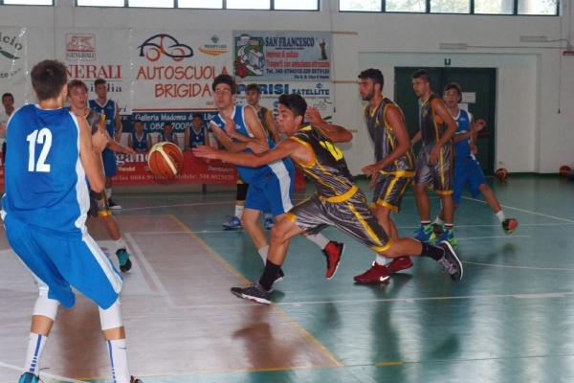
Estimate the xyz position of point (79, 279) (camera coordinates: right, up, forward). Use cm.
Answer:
(-112, -47, 438)

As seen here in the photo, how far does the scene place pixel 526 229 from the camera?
1168 centimetres

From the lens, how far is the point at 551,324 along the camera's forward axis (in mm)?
6316

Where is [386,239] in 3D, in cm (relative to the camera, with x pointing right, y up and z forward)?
(85, -41, 691)

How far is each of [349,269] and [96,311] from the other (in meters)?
2.98

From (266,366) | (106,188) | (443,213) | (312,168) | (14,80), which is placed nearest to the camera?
(266,366)

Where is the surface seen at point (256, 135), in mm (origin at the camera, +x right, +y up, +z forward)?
(-304, 565, 8172)

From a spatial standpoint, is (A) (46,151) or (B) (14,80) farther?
(B) (14,80)

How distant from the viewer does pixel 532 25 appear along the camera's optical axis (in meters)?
21.5

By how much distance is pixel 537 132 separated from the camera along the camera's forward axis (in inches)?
874

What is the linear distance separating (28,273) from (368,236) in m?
3.80

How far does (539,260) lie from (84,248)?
6.20 m

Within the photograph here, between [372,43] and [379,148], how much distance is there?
1300 centimetres

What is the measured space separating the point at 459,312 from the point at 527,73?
16.8 m

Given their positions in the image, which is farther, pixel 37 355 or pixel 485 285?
pixel 485 285

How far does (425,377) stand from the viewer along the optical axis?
5.01 m

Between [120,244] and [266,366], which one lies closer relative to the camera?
[266,366]

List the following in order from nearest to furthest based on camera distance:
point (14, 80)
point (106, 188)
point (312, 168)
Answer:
point (312, 168)
point (106, 188)
point (14, 80)

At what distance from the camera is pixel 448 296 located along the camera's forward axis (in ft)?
24.2

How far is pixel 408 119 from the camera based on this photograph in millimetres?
21453

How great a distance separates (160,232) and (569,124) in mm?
14489

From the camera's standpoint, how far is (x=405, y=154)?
833 cm

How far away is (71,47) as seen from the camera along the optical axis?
19.3m
